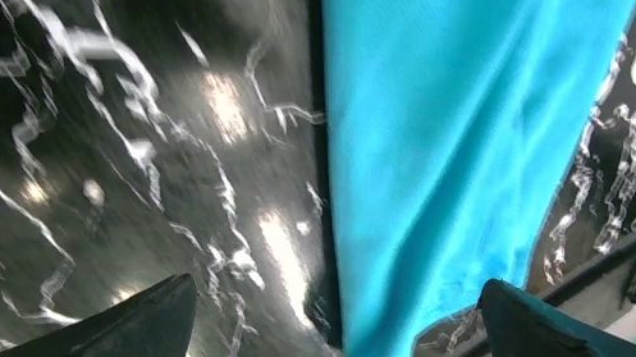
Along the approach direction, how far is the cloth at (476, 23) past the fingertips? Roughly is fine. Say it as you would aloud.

nine centimetres

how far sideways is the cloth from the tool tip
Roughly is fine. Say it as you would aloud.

right five centimetres

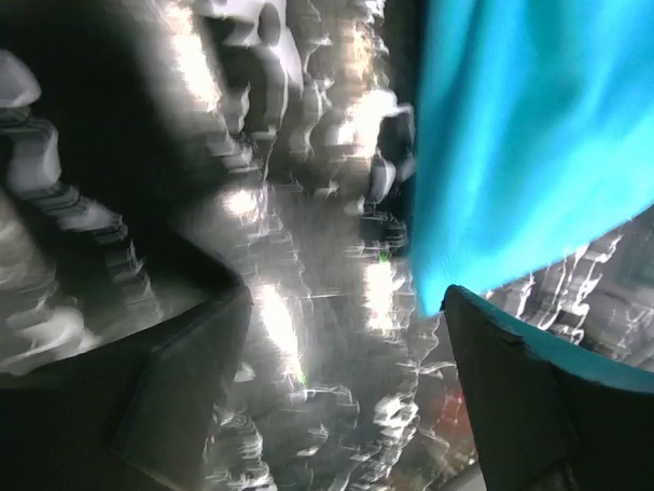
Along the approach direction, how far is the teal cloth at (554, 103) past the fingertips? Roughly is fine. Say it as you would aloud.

five centimetres

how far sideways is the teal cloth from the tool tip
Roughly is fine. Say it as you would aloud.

right seven centimetres

